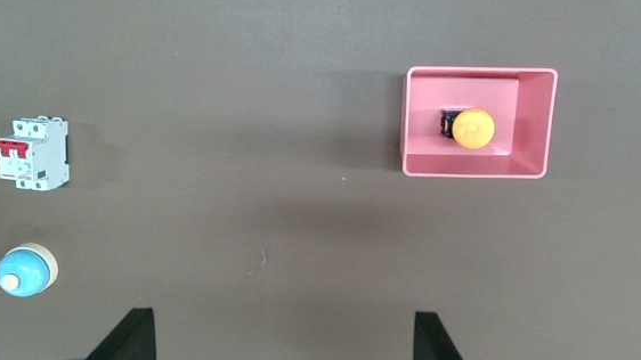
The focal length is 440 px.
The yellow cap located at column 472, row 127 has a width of 0.040 metres.
